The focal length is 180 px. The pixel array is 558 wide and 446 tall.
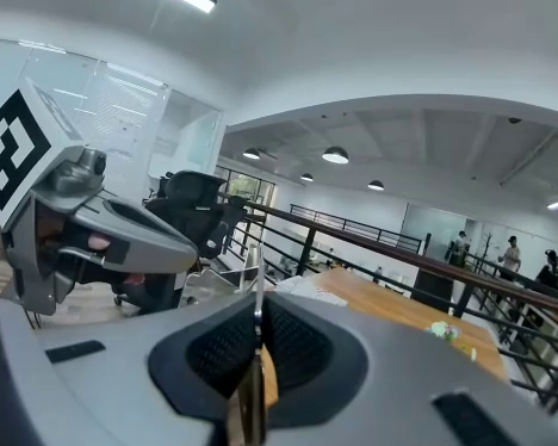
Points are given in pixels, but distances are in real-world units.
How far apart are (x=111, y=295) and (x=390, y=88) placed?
112.62 inches

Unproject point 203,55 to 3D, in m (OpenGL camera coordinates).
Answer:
(-1.197, 2.730, -2.041)

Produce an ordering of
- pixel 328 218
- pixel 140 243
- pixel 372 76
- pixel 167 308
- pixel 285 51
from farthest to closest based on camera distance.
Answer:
1. pixel 328 218
2. pixel 285 51
3. pixel 372 76
4. pixel 167 308
5. pixel 140 243

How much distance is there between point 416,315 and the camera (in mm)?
705

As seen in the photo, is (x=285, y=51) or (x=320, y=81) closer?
(x=320, y=81)

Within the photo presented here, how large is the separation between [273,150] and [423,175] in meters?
5.024

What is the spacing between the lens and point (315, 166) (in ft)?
22.796

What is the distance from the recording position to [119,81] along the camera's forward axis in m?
1.440

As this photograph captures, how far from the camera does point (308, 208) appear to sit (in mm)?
7738

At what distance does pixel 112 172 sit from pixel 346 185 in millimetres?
6538

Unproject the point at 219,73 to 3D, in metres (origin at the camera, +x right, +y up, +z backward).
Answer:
(-0.976, 2.559, -2.355)

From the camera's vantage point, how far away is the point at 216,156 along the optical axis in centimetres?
290.0

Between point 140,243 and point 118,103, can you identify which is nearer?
point 140,243

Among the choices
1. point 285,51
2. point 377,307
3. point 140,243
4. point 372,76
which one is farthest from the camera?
point 285,51

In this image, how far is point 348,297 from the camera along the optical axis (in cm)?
79.2

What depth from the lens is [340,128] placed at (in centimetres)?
432.8

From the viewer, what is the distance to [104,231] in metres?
0.089

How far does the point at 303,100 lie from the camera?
5.588 ft

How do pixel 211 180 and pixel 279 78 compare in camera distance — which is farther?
pixel 279 78

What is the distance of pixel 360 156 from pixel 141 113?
19.815 feet

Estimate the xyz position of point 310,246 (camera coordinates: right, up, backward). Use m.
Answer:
(0.289, -0.214, -1.636)

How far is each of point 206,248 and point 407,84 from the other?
2390 mm

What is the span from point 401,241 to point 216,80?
6517 millimetres
